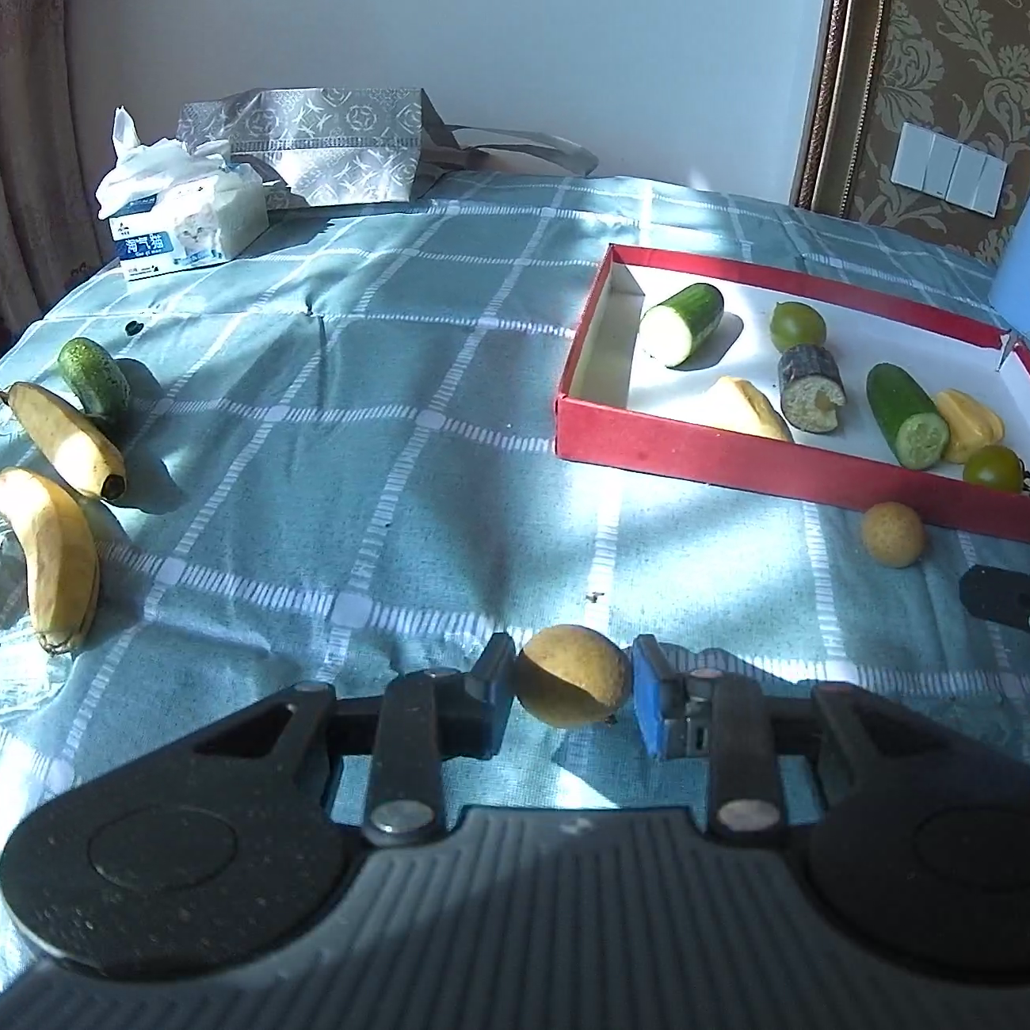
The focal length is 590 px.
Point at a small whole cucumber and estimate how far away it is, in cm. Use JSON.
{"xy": [86, 366], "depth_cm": 26.0}
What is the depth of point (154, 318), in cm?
35.4
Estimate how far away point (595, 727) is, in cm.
17.7
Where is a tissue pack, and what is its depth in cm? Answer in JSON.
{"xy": [196, 223], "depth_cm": 38.5}
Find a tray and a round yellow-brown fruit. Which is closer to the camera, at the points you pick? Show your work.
Tray: at (632, 437), depth ~ 24.7 cm
Round yellow-brown fruit: at (570, 673), depth ~ 13.6 cm
Comparison: 13.6 < 24.7
Answer: round yellow-brown fruit
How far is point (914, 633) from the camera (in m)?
0.209
